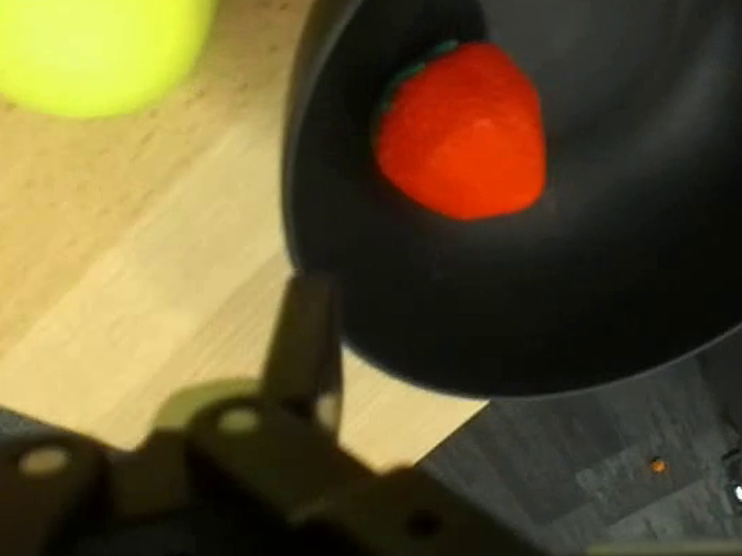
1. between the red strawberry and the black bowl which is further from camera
The black bowl.
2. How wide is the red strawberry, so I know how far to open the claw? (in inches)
About 1.7 in.
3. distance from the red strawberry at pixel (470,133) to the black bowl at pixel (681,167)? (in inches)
About 3.8 in.
